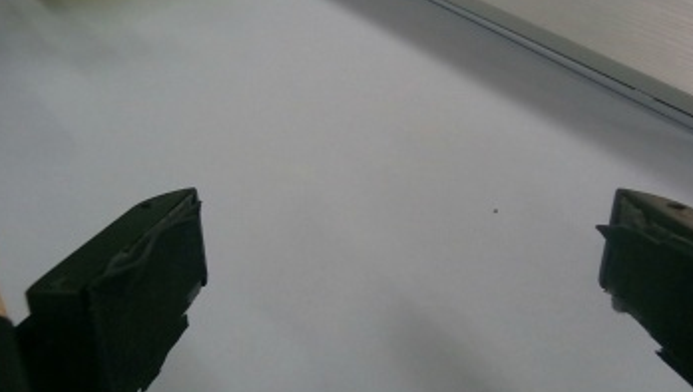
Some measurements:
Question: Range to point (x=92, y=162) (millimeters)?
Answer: Somewhere near 219 millimetres.

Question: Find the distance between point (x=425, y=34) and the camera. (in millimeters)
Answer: 253 millimetres.

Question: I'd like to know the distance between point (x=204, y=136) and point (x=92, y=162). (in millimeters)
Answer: The distance is about 56 millimetres.

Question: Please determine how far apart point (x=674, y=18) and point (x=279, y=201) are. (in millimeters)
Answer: Straight line: 229 millimetres.

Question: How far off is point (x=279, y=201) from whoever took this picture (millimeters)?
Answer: Point (x=279, y=201) sits about 195 millimetres away.

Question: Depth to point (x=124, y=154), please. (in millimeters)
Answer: I'd estimate 220 millimetres.

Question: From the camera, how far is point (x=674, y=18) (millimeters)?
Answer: I'd say 221 millimetres.

